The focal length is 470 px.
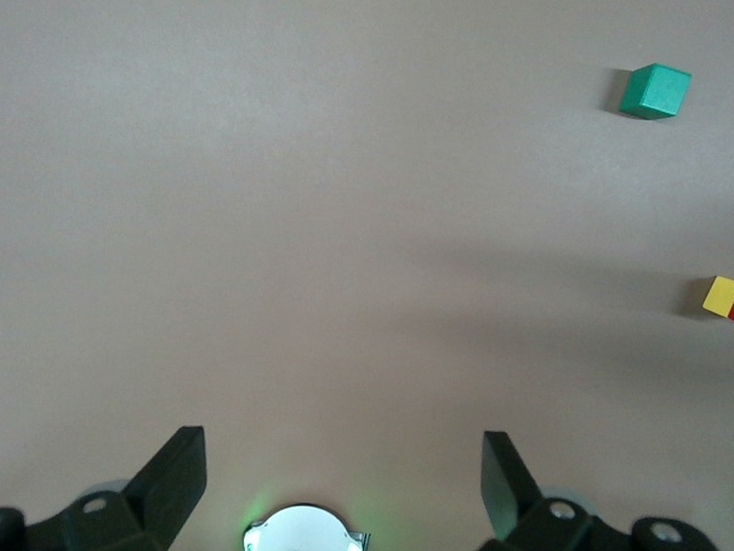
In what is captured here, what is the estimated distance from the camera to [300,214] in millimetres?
631

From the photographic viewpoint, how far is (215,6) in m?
0.572

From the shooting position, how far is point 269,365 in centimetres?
68.0

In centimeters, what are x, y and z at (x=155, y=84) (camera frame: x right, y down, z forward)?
(-26.5, -23.9, 59.2)

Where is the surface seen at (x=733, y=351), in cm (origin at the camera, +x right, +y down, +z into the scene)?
(54.5, 11.3, 68.4)

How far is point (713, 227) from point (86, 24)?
0.859 meters

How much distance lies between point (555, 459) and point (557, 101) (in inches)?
20.75

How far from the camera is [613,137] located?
61.2 centimetres

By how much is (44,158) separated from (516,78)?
61.5cm

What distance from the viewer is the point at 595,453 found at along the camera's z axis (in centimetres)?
72.0

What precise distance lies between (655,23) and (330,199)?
463mm

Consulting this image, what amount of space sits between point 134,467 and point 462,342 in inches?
21.13

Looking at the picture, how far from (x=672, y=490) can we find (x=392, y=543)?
45.9 centimetres

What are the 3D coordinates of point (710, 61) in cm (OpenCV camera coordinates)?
(43.7, -27.3, 59.1)

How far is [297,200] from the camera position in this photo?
627 mm

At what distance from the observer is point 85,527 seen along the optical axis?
0.319ft

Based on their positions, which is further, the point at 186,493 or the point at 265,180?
the point at 265,180

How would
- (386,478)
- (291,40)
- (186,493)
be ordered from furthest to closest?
(386,478) > (291,40) > (186,493)

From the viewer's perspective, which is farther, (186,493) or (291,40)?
(291,40)

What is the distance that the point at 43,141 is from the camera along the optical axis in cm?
60.6

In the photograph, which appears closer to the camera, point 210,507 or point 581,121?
point 581,121

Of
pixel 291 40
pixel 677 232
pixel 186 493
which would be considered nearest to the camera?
pixel 186 493

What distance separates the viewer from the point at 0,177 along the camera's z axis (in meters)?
0.616
